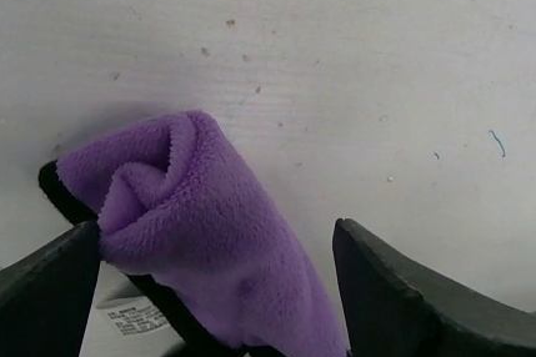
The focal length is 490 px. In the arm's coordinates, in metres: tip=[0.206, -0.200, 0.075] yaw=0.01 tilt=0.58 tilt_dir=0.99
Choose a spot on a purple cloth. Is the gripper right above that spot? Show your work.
Purple cloth: at (189, 219)
Going straight down, the gripper lands at: (209, 210)
Gap right in the picture ~ -0.007 m
Gap up in the picture ~ -0.001 m
Picture right, in the arm's axes = (cos(yaw), sin(yaw)) = (cos(0.01), sin(0.01)) = (1.000, 0.010)
Picture up, in the arm's axes = (-sin(yaw), cos(yaw)) = (-0.010, 1.000)
Move = gap right * picture right + gap up * picture up = -0.007 * (1.000, 0.010) + (-0.001) * (-0.010, 1.000) = (-0.007, -0.001) m
New position = tip + move = (0.206, -0.200) + (-0.007, -0.001) = (0.199, -0.201) m
Distance to move = sqrt((-0.007)**2 + (-0.001)**2) = 0.007 m
Lined up (within 0.02 m)? 0.007 < 0.02, so yes
